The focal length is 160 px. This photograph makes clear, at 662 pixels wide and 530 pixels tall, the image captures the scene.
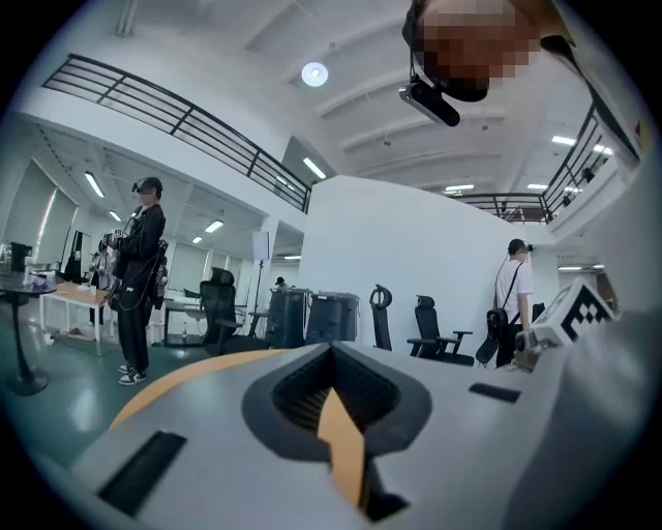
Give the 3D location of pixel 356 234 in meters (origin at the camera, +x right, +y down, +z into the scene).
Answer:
(0.465, -0.588, 2.886)

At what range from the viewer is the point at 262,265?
2213 mm

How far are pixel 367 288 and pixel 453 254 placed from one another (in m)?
1.445

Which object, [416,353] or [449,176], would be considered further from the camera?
[449,176]

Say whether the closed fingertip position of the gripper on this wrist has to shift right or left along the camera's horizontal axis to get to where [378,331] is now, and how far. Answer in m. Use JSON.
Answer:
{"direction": "right", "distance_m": 0.283}

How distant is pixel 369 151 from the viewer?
17.083 feet

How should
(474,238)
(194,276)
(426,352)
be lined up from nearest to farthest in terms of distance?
(426,352)
(474,238)
(194,276)

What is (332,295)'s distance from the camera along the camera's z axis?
6.465 feet

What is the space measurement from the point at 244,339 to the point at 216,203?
2.861 meters

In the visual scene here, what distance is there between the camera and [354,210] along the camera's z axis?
9.962 ft

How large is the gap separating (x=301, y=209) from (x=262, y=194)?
136.3 cm

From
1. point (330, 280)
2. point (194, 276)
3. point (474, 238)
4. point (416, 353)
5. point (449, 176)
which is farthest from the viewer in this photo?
point (449, 176)

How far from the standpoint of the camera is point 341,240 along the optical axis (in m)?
3.028

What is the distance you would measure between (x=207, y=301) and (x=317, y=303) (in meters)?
1.297

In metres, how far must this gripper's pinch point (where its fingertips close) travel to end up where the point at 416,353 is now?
1.530

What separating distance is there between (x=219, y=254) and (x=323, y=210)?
14.994 feet

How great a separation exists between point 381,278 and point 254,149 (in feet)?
11.607

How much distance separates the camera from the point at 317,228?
347.4cm

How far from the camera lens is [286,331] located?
217.7 centimetres

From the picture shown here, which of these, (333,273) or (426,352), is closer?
(426,352)

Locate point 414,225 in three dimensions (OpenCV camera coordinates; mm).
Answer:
(1364, -670, 2362)

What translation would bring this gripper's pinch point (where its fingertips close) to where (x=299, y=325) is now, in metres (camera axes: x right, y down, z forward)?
(-0.524, 0.910, 2.278)

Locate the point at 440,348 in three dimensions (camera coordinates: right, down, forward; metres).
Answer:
(1.105, 0.844, 1.295)

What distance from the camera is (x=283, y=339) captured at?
2146mm

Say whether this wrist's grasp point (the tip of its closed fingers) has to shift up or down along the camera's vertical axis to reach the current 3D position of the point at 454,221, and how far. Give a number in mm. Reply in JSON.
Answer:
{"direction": "up", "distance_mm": 761}

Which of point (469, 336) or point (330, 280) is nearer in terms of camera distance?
point (469, 336)

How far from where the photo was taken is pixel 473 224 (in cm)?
189.9
